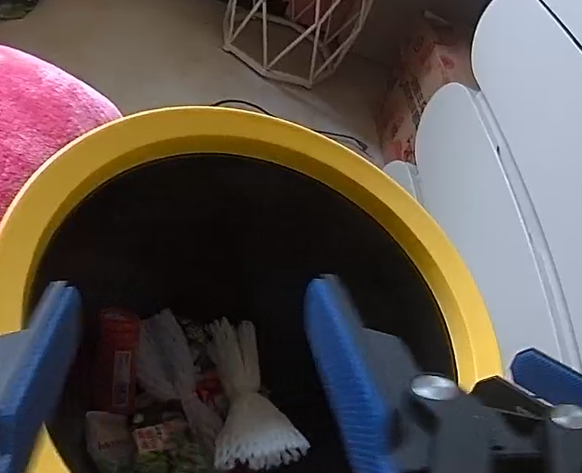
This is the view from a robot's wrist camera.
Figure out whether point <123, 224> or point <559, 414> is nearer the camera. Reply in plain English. Closer: point <559, 414>
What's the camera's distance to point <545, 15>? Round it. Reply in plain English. 22 inches, roughly.
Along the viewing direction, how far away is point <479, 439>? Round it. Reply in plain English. The depth is 3 inches.
